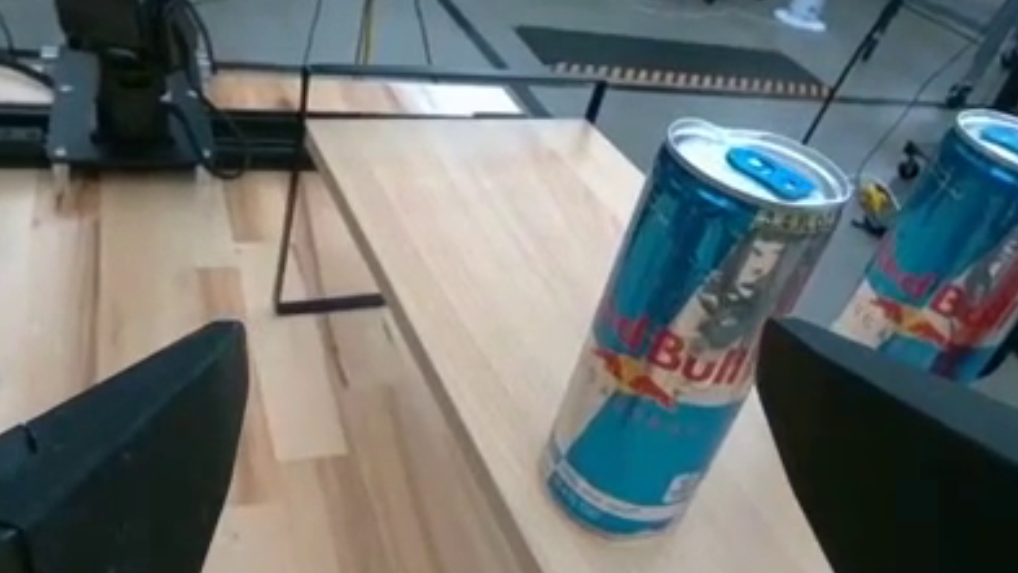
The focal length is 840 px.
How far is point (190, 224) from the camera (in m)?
0.632
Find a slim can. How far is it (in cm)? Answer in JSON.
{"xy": [1014, 187], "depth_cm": 27.8}
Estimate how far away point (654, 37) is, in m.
3.788
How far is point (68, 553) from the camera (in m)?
0.065
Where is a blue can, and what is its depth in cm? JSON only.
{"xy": [742, 200], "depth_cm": 21.9}
